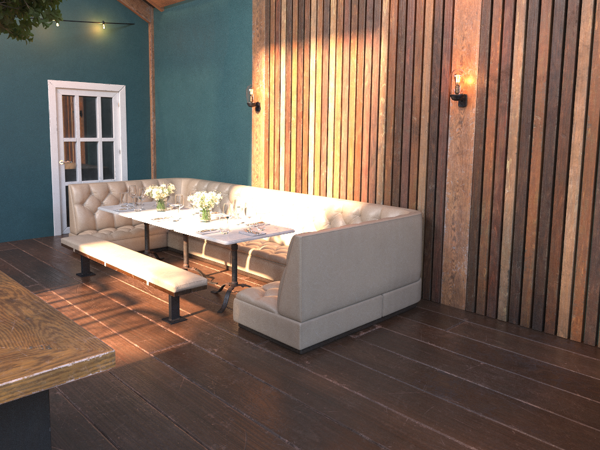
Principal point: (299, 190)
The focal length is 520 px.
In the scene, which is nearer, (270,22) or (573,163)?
(573,163)

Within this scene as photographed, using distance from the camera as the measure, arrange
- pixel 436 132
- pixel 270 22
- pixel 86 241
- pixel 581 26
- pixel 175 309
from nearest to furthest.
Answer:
pixel 581 26 < pixel 175 309 < pixel 436 132 < pixel 86 241 < pixel 270 22

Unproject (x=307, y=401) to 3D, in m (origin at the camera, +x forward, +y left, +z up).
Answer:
(3.03, -0.05, -1.24)

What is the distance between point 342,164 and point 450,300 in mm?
1755

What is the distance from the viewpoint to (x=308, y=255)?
358 centimetres

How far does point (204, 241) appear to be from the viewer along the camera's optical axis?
20.0ft

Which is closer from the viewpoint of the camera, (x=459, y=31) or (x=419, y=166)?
(x=459, y=31)

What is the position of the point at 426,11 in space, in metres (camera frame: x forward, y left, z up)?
(4.66, -1.14, 1.60)

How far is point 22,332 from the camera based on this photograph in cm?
147

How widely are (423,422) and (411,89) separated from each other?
9.84 feet

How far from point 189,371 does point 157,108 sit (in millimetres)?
5701

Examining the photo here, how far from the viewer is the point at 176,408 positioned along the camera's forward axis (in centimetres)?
294

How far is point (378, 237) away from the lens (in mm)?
4134

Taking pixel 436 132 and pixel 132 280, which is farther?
pixel 132 280

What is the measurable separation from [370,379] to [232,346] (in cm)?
105

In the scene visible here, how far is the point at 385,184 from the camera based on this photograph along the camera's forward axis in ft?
16.8

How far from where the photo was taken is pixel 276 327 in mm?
3754

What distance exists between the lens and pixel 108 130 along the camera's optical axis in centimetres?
795

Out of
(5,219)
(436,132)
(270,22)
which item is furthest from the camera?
(5,219)

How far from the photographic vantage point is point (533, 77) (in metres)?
4.04

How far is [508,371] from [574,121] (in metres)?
1.88

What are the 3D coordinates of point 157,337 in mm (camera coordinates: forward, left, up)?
(3928, 1077, -1115)

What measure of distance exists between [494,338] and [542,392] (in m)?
0.82
